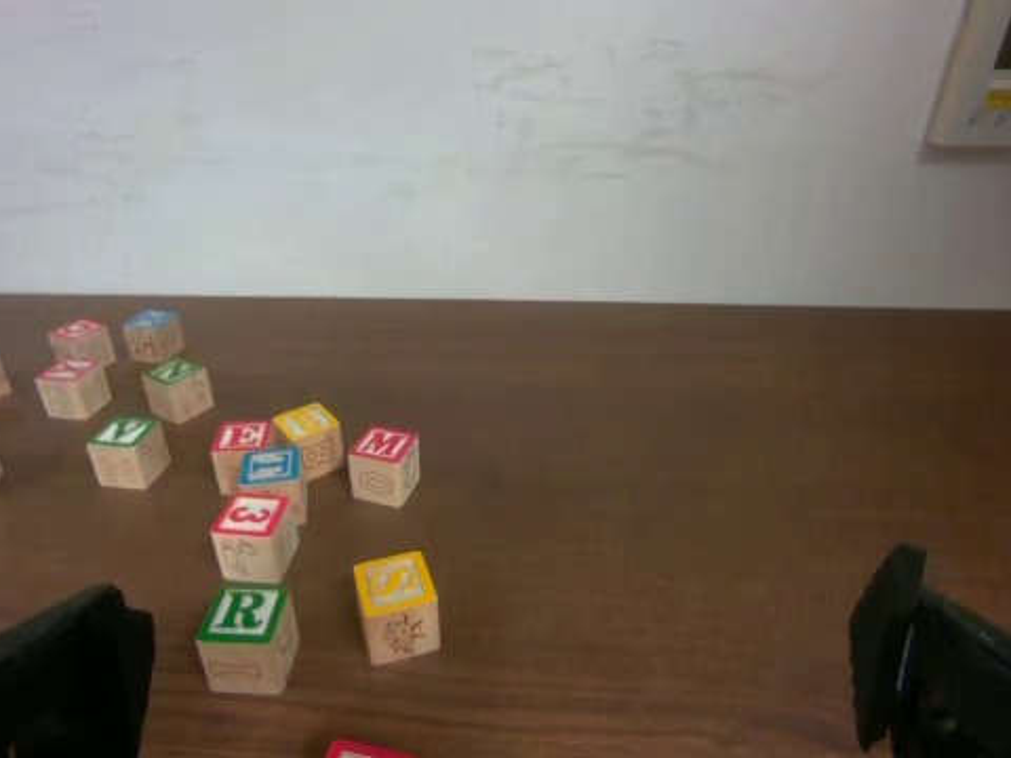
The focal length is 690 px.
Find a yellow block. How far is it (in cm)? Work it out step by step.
Position in the image: (394, 582)
Opposite edges: (358, 592), (428, 576)
Size in the image = √((428 - 358)² + (592 - 576)²) = 72 px
Physical size ≈ 3.0 cm
Depth = focal length × physical size / size in the image = 690 × 3.0 / 72 = 28.8 cm
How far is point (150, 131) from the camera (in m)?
0.57
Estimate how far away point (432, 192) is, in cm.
58.3
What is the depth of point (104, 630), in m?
0.08
